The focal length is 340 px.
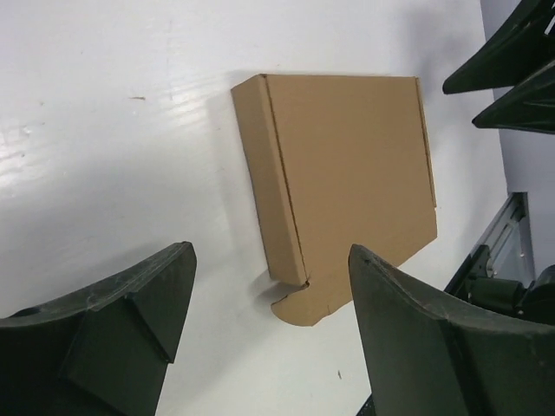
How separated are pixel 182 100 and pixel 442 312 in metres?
0.176

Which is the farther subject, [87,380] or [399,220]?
[399,220]

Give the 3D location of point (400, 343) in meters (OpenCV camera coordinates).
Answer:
(0.029, 0.033, 0.082)

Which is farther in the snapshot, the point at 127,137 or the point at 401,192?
the point at 401,192

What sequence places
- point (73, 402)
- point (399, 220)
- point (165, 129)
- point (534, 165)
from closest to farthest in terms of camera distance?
point (73, 402) < point (165, 129) < point (399, 220) < point (534, 165)

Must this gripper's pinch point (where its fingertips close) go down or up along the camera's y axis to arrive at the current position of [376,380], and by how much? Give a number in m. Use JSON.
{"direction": "down", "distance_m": 0.036}

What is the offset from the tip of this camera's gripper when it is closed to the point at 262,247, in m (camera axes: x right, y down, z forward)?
(-0.007, 0.010, 0.084)

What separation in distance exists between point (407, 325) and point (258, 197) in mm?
157

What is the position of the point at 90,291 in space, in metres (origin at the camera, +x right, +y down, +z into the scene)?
(-0.050, 0.022, 0.089)

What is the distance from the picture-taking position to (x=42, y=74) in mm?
154

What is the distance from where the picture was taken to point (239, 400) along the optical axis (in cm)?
22.0

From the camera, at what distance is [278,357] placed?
0.794 ft

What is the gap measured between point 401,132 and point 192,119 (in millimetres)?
188

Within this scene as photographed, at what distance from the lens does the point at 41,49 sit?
6.04 inches

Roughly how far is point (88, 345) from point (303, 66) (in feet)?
0.806

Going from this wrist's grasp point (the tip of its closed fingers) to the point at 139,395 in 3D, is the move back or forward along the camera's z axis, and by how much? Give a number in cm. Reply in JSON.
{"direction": "back", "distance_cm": 5.6}

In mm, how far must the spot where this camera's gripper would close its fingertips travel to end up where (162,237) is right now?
72

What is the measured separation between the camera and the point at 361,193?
255 millimetres

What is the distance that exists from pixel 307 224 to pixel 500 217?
525 millimetres

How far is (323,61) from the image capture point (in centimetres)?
27.8

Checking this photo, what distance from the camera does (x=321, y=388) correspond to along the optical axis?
0.891ft

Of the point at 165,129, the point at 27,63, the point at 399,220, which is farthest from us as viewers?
the point at 399,220

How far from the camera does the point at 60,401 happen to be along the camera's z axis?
6.6 cm

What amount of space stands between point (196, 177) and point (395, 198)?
174 mm

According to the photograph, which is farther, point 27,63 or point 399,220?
point 399,220

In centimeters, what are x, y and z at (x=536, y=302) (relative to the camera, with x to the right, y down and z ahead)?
(29.5, 10.8, 38.3)

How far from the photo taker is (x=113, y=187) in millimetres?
172
